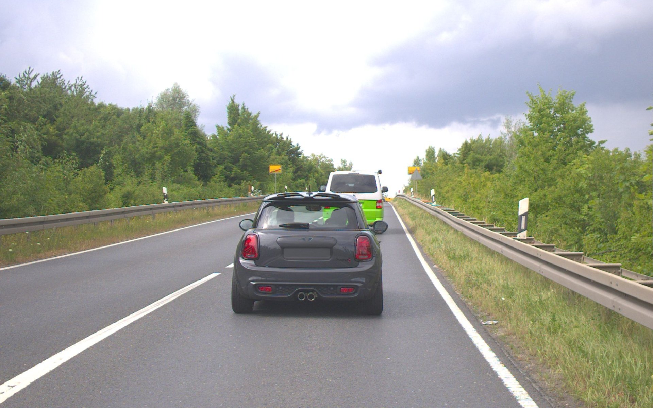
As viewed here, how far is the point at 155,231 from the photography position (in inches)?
1308

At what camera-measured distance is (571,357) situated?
9465 mm

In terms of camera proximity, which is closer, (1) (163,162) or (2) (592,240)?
(2) (592,240)

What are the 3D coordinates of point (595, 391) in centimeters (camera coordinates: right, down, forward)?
(197, 139, 846)

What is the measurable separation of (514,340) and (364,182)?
23.6 m

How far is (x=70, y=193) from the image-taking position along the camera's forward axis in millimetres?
35651

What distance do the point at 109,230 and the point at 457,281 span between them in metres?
14.3

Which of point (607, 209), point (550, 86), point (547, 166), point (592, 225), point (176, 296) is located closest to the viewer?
point (176, 296)

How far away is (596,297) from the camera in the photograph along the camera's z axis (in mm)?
10627

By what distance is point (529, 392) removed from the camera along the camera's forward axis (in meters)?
8.77

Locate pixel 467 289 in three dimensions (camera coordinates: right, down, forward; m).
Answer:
(2.13, 1.32, 17.31)

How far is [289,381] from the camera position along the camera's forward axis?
902cm

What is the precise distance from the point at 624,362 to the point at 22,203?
20080mm

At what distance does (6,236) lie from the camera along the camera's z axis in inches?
909

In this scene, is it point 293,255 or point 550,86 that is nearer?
point 293,255

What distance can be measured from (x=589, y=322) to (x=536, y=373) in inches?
69.4

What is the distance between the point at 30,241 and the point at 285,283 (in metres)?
12.8

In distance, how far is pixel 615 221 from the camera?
19.3 m

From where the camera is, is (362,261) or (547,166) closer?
(362,261)

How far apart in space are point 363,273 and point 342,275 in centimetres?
24

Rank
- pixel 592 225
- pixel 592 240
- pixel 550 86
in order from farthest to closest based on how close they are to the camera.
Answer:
1. pixel 550 86
2. pixel 592 225
3. pixel 592 240

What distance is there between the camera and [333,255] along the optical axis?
1273 centimetres

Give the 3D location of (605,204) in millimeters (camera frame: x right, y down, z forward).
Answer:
(4778, 86, 19791)
